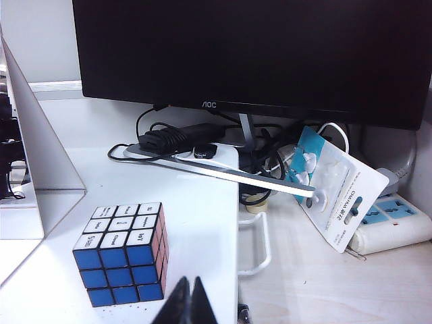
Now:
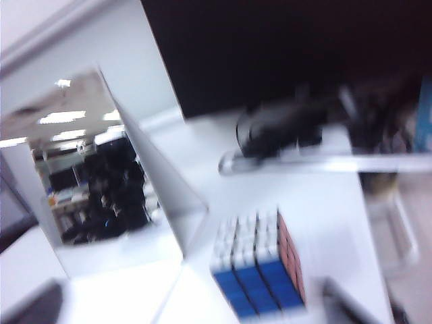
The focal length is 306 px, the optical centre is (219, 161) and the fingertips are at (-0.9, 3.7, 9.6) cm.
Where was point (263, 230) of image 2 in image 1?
[141, 221]
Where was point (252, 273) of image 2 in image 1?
[118, 260]
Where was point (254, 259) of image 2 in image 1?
[124, 247]
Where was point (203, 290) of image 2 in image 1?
[58, 273]
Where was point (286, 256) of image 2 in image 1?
[157, 246]
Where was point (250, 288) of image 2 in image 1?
[111, 273]
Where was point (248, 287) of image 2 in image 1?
[110, 272]
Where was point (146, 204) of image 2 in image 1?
[11, 174]
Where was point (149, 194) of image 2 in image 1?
[19, 165]
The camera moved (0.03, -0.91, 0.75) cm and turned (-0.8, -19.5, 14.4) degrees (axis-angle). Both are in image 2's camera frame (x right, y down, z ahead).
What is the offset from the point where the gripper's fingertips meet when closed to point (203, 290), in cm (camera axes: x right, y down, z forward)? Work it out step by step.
In image 1: (58, 273)
Lens distortion: small, but there's too little parallax to triangulate reliably
Estimated depth ≈ 30.3 cm
Right of the camera = (x - centre x) * depth / focal length = (203 - 219) * 30.3 / 306 = -1.6 cm
Down from the camera = (y - centre y) * depth / focal length = (290 - 161) * 30.3 / 306 = 12.8 cm
Offset = (right, down, depth) - fingertips = (-1.6, 12.8, 30.3) - (-0.9, 3.7, 9.6) = (-0.7, 9.1, 20.7) cm
Would closing now pinch that exact spot? no
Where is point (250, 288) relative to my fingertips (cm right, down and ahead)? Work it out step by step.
In image 1: (111, 273)
Lens distortion: small
With the camera's turn undone = (111, 273) rotated by (0.8, 19.5, -14.4) degrees = (247, 273)
Parallax in y = 273 - 288 = -15 px
Pixels from centre = 273 - 161 = 112 px
Depth = (focal length * move down - pixels from centre * move ahead) / parallax = (306 * (-0.91) - 112 * 0.75) / (-15) = (-278.46 - 84) / (-15) = -362.46 / (-15) = 24.2 cm
Right of the camera = (x - centre x) * depth / focal length = (250 - 219) * 24.2 / 306 = 2.5 cm
Down from the camera = (y - centre y) * depth / focal length = (288 - 161) * 24.2 / 306 = 10.0 cm
Offset = (right, down, depth) - fingertips = (2.5, 10.0, 24.2) - (-0.9, 3.7, 9.6) = (3.4, 6.3, 14.6) cm
Would closing now pinch that exact spot? no
